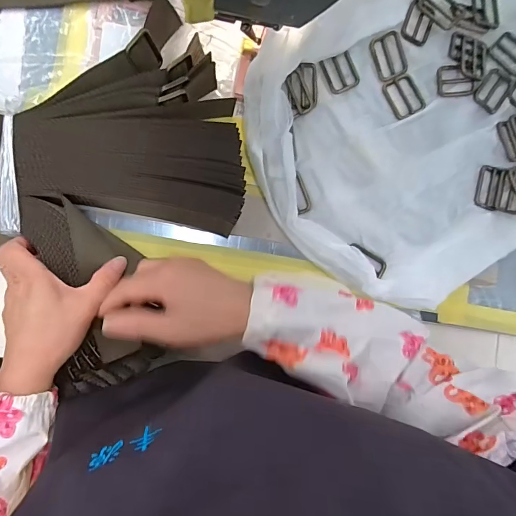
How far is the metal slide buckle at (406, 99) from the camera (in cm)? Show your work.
Opposite edges: (393, 78), (412, 114)
Real size ~ 4.2 cm
Apparent size = sqrt((412 - 393)**2 + (114 - 78)**2) = 41 px
Focal length ~ 390 px
Distance from the camera = focal length * real size / apparent size = 390 * 4.2 / 41 = 40.0 cm
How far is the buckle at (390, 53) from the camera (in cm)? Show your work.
Opposite edges: (381, 35), (395, 78)
Real size ~ 4.5 cm
Apparent size = sqrt((395 - 381)**2 + (78 - 35)**2) = 45 px
Distance from the camera = focal length * real size / apparent size = 390 * 4.5 / 45 = 39.0 cm
